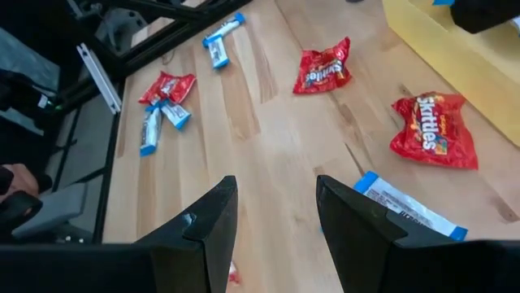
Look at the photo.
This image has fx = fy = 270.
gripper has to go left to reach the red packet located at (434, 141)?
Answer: Nope
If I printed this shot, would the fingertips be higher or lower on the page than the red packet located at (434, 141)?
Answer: Lower
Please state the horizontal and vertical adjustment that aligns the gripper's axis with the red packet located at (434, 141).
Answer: 5.9 inches right, 1.0 inches down
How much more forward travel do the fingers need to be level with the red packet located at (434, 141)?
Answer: 5.1 inches
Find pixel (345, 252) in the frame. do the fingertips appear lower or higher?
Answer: Higher
